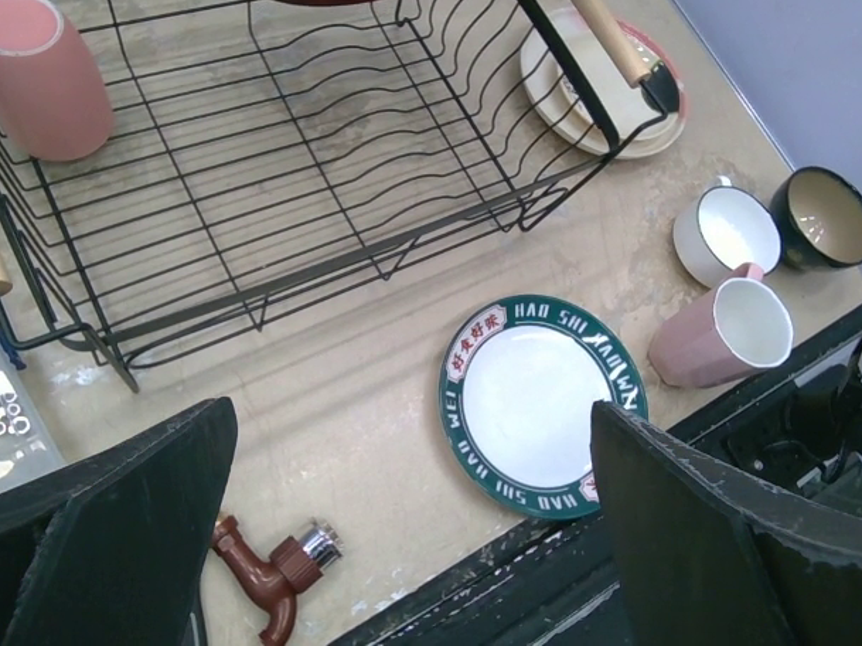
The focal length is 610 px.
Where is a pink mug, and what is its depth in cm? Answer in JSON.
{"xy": [722, 340], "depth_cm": 50.3}
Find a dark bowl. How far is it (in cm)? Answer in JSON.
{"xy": [823, 214], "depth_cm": 67.5}
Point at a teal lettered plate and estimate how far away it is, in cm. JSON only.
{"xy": [539, 361], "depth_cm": 56.8}
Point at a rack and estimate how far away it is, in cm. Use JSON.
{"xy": [330, 146], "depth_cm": 59.5}
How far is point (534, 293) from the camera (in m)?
0.57
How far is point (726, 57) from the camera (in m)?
0.87
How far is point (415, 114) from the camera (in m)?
0.64
